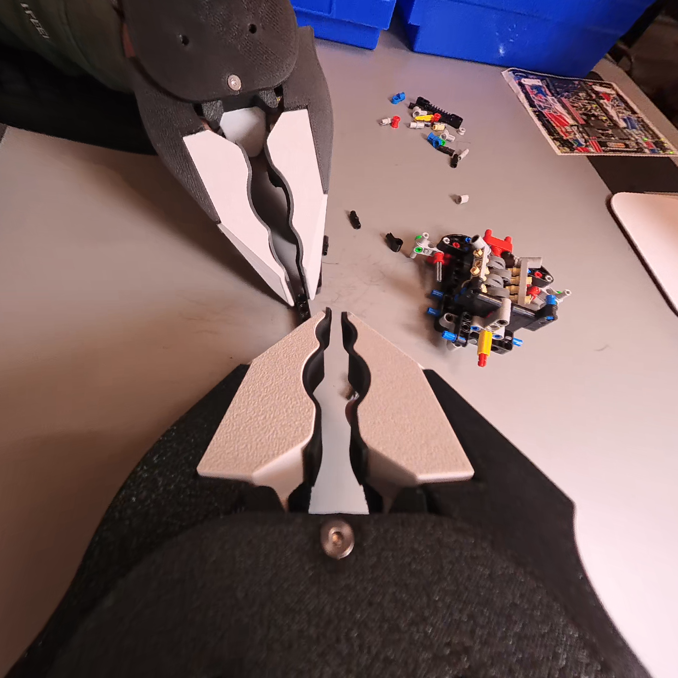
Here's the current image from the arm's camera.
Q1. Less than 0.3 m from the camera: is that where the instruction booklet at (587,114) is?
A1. Nope

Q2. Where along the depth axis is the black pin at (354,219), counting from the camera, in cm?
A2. About 23.1 cm from the camera.

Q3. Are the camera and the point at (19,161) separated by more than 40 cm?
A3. Nope

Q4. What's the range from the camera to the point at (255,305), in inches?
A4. Around 7.6 in.

